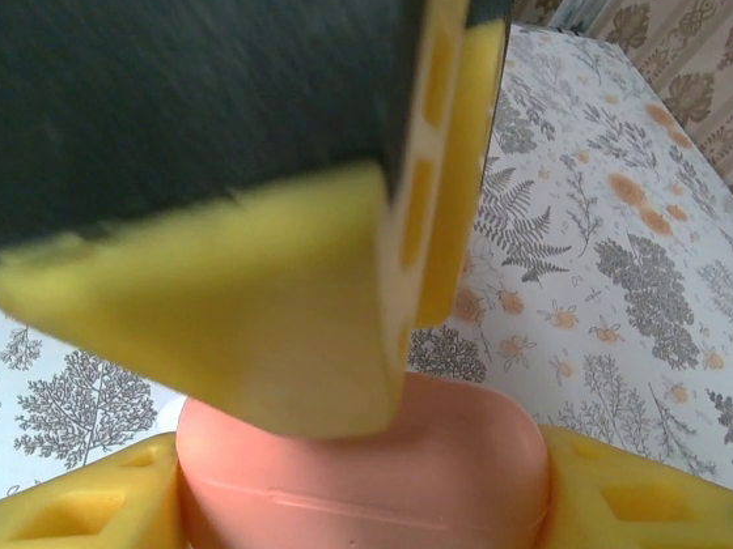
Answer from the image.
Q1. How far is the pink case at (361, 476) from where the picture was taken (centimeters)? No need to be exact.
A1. 7

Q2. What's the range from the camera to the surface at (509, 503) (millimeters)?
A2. 72

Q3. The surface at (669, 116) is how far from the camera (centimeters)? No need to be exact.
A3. 62

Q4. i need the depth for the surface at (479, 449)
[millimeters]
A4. 72

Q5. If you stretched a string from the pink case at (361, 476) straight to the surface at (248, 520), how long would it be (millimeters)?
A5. 18

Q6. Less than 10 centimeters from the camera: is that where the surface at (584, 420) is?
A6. Nope.

